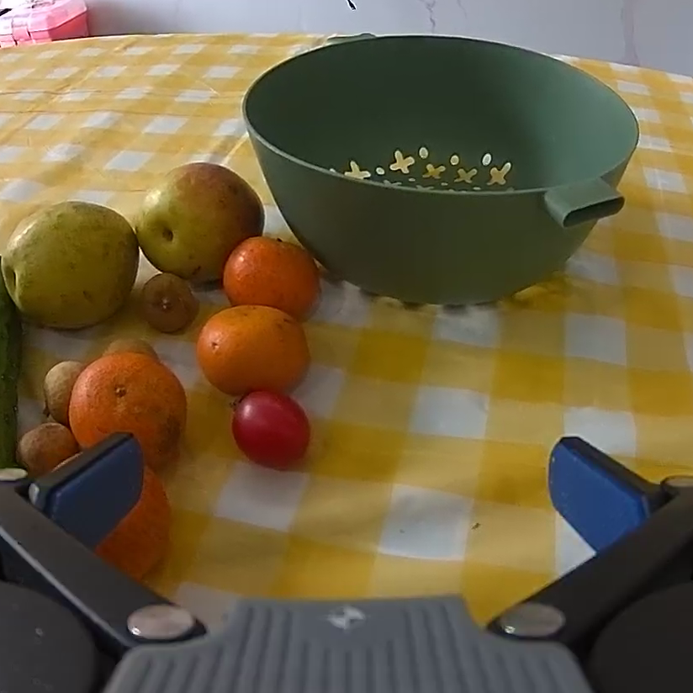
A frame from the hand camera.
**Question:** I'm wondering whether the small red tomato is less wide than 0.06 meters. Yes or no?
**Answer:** yes

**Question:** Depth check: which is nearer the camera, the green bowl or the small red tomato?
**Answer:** the small red tomato

